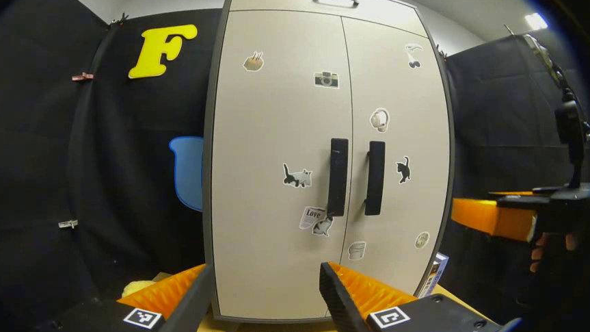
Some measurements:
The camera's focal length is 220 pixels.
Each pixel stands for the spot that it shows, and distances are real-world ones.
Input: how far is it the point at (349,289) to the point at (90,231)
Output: From the point at (349,289) to the point at (90,231) it is 1071mm.
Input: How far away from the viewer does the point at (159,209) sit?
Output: In camera coordinates, the point at (159,209) has a depth of 714mm.
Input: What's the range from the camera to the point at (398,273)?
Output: By my estimate, the point at (398,273) is 408mm from the camera.
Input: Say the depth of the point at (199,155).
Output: The z-distance from the camera to the point at (199,155) is 716mm.
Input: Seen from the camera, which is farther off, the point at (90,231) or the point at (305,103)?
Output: Of the point at (90,231) and the point at (305,103), the one sitting further away is the point at (90,231).
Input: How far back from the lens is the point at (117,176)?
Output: The point at (117,176) is at a depth of 654mm.
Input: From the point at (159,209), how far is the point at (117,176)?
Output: Measured in 3D, the distance from the point at (159,209) to the point at (117,176) is 236mm.
